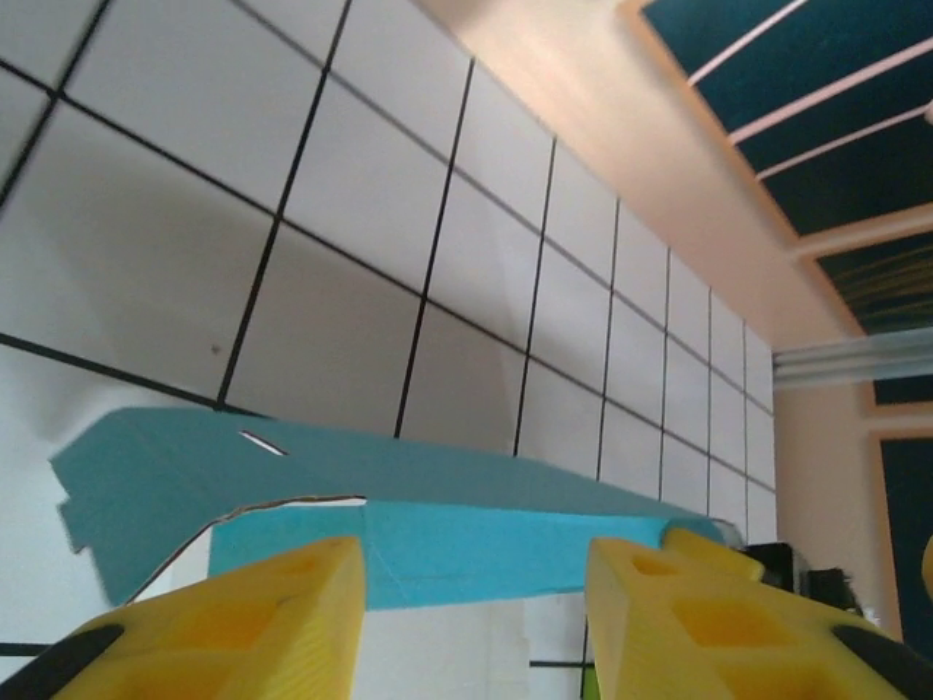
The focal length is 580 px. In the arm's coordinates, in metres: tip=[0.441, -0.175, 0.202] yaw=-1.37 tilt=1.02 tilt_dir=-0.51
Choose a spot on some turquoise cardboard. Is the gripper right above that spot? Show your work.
Turquoise cardboard: pixel (150, 477)
Where the gripper would land: (300, 544)
Offset right in the picture ≈ -0.021 m
Offset up in the picture ≈ 0.014 m
Picture right, in the arm's axes = (cos(yaw), sin(yaw)) = (cos(-1.37), sin(-1.37)) = (0.199, -0.980)
Picture up, in the arm's axes = (-sin(yaw), cos(yaw)) = (0.980, 0.199)
Move = offset right × picture right + offset up × picture up = -0.021 × (0.199, -0.980) + 0.014 × (0.980, 0.199) = (0.010, 0.023) m
Goal = tip + move = (0.441, -0.175) + (0.010, 0.023) = (0.451, -0.152) m
Length of the move = √(0.010² + 0.023²) = 0.025 m
Lined up (within 0.02 m)? 0.025 ≥ 0.02, so no
